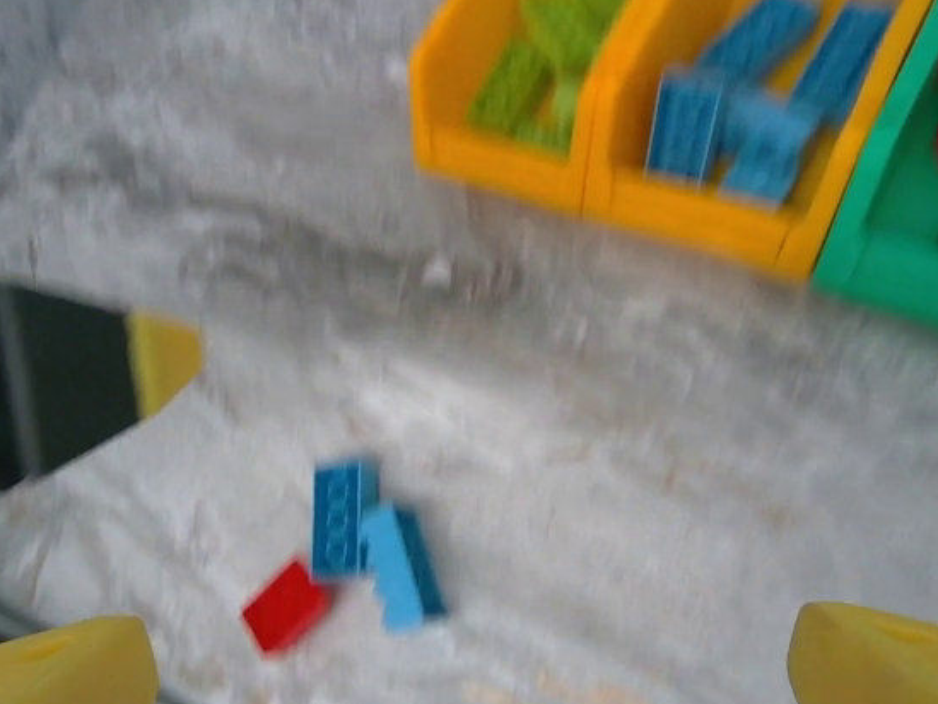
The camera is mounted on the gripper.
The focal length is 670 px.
- How should I move — left/right, up/down — so the gripper aims at the lime green lego seen at x=513, y=93?
- Right: 3.2 cm / up: 6.2 cm.
- Lateral offset, tool tip to the green container seen at x=884, y=258?
- Right: 18.1 cm.
- How much approach distance remains between the fingertips and the green container seen at x=884, y=258?
- 21.2 cm.
- how far do I still have to push forward to be even with the lime green lego seen at x=513, y=93
- 38.9 cm.
